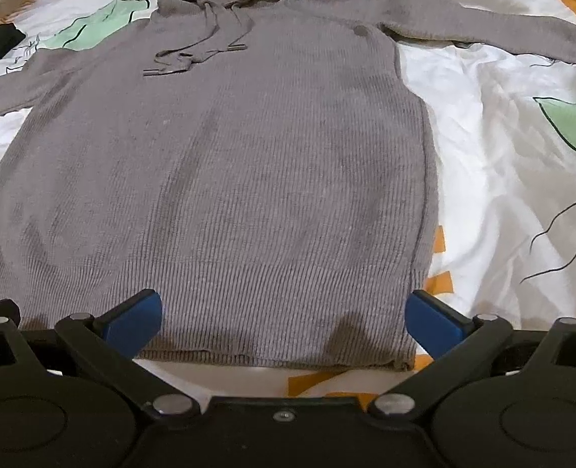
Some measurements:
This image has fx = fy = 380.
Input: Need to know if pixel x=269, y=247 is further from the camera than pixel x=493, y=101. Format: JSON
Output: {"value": false}
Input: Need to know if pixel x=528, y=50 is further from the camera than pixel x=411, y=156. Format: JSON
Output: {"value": true}
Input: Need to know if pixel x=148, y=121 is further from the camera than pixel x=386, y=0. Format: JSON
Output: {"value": false}
